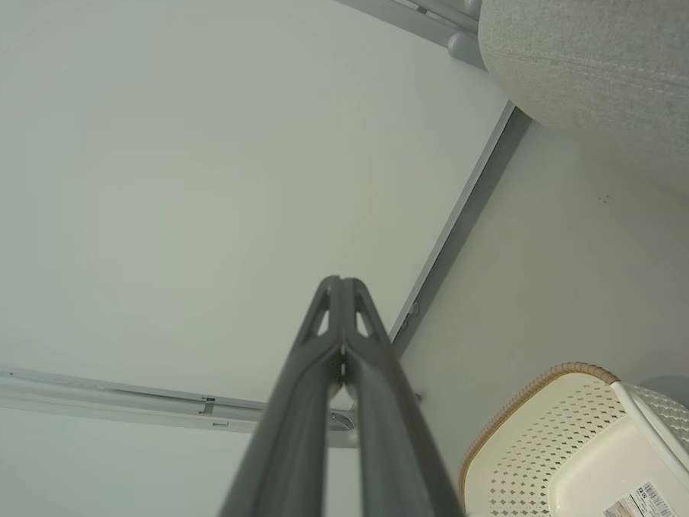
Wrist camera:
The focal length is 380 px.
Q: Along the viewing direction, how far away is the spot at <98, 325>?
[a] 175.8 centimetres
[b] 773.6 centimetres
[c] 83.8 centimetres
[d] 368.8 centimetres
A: [c]
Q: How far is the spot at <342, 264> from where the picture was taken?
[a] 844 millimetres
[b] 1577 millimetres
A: [a]
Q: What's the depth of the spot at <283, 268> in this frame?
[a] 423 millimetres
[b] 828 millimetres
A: [b]
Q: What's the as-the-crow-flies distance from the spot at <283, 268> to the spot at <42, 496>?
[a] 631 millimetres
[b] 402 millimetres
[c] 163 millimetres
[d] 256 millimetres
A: [a]
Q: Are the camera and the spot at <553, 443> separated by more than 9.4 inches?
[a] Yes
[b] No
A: [a]
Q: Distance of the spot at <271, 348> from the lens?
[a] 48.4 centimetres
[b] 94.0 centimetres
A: [b]
